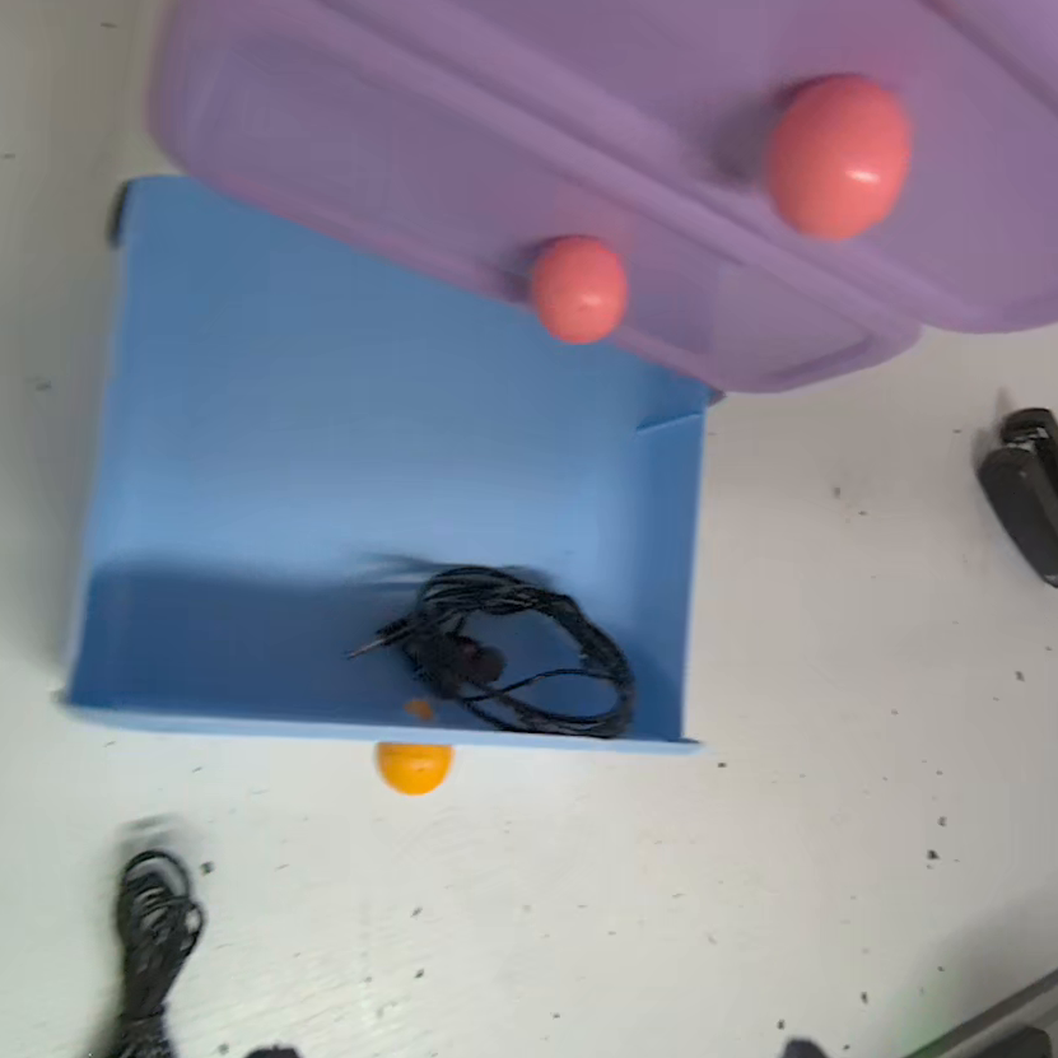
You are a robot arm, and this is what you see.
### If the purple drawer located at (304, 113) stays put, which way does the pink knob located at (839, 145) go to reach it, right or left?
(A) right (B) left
B

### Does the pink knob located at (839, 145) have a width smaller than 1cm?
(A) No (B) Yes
A

